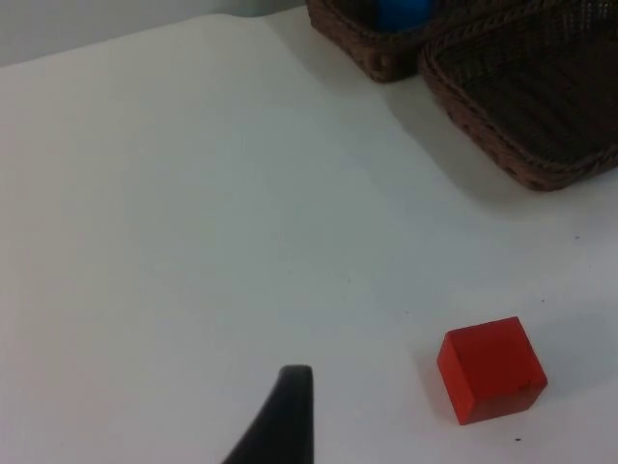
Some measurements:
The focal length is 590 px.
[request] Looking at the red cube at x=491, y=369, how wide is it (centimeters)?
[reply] 7
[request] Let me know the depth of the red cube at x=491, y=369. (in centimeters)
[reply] 37
